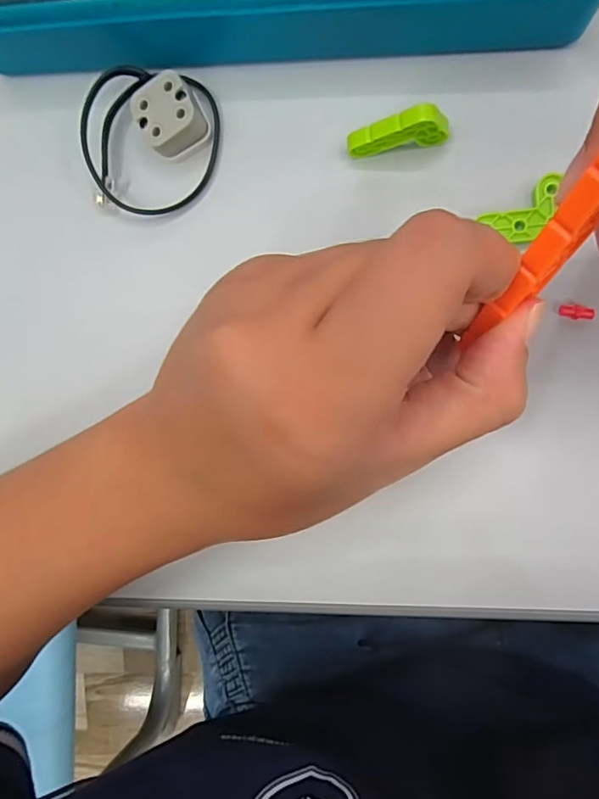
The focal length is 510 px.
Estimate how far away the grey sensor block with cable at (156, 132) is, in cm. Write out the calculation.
Endpoints: (146, 70), (146, 217)
Real size: about 6.3 cm
Size in pixels = 217 - 70 = 147 px
Distance = focal length * real size / size in pixels = 510 * 6.3 / 147 = 21.9 cm
